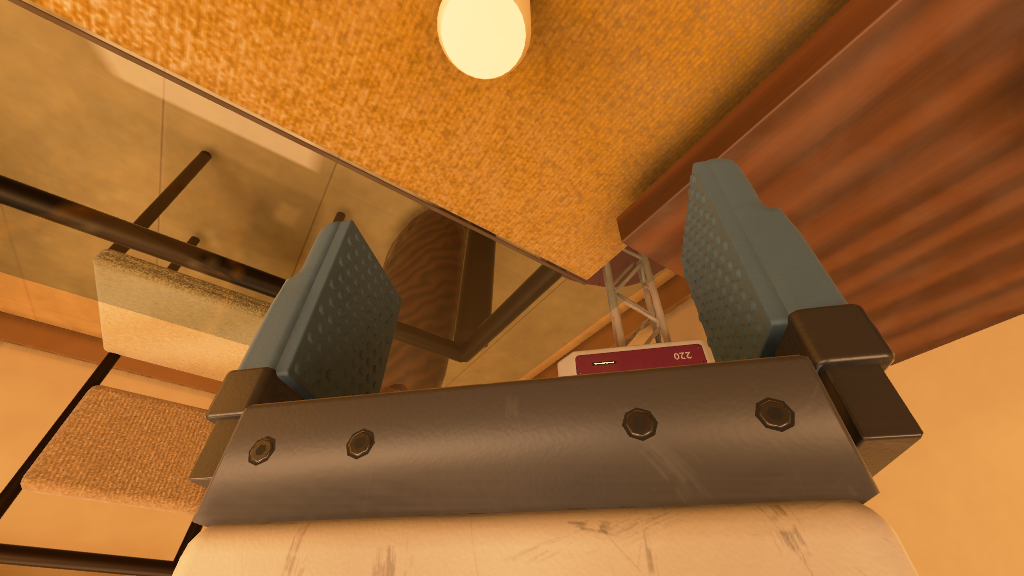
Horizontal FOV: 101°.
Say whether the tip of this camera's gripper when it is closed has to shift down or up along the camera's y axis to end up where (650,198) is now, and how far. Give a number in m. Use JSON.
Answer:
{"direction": "up", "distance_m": 0.063}

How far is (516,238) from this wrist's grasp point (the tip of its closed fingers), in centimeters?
33.6

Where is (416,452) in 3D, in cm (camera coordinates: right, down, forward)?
(-1.5, 2.5, 6.4)

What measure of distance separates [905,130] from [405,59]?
36.6 centimetres

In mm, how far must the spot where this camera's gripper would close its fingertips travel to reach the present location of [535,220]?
320

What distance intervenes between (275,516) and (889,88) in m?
0.389

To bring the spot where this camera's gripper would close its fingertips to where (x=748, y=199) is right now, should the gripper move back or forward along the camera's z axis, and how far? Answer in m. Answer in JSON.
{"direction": "back", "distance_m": 0.036}

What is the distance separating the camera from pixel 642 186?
0.412 m

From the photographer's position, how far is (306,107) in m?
0.358

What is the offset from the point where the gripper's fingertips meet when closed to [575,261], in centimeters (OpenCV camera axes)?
(7.0, -1.6, 35.8)

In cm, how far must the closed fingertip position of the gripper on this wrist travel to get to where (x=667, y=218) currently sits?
26.5

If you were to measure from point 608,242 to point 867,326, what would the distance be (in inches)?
15.95

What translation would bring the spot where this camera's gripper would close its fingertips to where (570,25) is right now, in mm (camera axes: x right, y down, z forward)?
(39, -178, 179)

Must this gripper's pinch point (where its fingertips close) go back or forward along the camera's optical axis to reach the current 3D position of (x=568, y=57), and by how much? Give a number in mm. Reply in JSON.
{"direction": "forward", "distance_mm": 195}

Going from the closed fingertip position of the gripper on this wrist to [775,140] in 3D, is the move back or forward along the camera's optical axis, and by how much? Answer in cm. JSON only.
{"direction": "forward", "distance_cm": 17.4}

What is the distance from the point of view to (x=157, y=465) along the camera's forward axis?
3.641 feet

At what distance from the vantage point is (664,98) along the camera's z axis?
34.8cm

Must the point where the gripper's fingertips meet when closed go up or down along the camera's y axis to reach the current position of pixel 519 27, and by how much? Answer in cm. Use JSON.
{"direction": "up", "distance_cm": 12.5}

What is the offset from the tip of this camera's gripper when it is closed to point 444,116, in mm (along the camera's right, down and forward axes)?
(-61, -132, 232)

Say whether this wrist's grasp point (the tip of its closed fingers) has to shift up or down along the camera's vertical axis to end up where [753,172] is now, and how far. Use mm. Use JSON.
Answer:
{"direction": "up", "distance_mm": 74}
